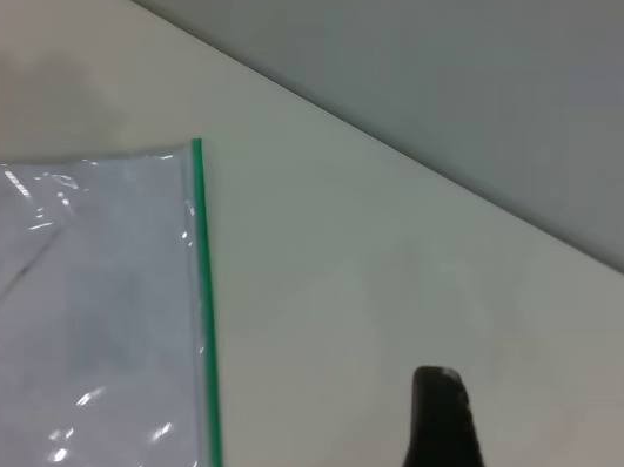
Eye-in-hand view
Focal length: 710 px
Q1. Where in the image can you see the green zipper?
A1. column 203, row 288

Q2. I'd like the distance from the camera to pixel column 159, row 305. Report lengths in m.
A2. 0.641

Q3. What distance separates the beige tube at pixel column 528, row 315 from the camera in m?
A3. not in view

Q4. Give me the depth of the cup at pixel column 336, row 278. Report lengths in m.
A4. not in view

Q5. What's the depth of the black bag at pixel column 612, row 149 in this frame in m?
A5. not in the image

